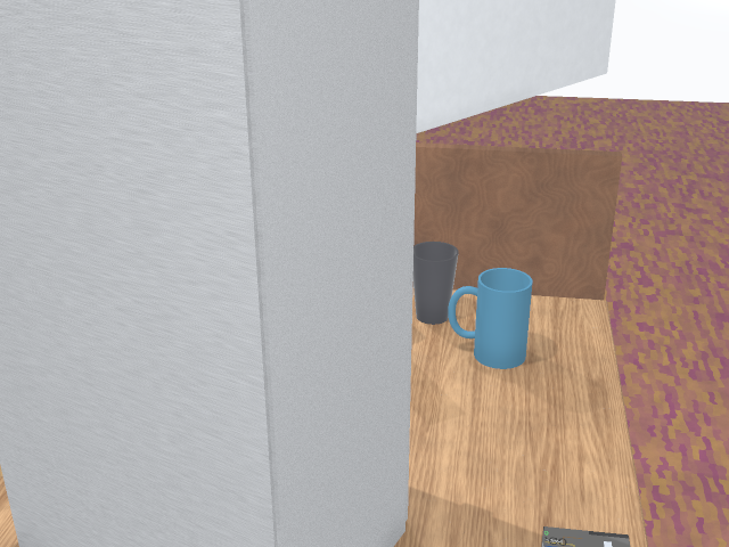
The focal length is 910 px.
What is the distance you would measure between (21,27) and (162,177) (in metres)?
0.14

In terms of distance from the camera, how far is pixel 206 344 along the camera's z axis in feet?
2.07

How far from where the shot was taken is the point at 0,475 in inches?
38.85

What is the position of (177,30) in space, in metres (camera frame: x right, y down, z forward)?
(-0.110, -0.142, 0.534)

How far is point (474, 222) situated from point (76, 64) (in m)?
0.92

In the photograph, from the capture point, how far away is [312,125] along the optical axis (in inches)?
23.28

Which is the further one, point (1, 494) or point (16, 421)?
point (1, 494)

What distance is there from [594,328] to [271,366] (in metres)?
0.75

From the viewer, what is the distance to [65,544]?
2.756 ft

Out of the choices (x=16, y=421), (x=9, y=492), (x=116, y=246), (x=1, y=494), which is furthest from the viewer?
(x=1, y=494)

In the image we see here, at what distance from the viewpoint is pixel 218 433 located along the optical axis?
66.4 cm

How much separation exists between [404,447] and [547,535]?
15.9 cm

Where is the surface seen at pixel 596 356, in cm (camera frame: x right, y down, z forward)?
(30.5, 10.9, 120.1)

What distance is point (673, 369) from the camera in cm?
270.8

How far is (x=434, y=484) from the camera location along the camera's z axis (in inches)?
38.29

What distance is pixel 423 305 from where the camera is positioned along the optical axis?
4.153 feet

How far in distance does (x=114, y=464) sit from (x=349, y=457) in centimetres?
19.2

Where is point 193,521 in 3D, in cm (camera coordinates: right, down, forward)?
(-13.6, 19.6, 72.3)

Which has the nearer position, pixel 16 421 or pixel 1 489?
pixel 16 421

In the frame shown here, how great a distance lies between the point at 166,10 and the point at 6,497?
0.63m

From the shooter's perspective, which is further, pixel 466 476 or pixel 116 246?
pixel 466 476

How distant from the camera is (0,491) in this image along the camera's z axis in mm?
966

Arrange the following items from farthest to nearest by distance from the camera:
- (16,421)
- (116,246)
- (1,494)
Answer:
(1,494) → (16,421) → (116,246)
